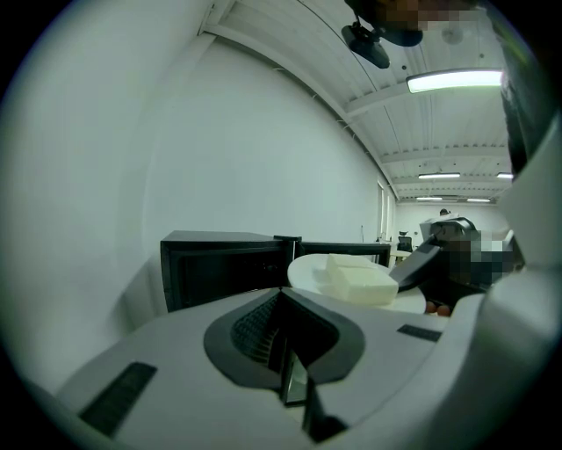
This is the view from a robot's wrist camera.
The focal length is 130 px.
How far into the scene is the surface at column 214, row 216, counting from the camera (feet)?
2.4 feet
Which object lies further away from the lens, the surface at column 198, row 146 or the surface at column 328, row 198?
the surface at column 328, row 198
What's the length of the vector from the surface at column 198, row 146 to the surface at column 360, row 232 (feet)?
8.2 feet
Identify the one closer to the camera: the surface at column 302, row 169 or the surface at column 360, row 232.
the surface at column 302, row 169
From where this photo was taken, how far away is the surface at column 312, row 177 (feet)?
4.2 feet
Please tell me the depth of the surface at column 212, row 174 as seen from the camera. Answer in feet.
2.4 feet
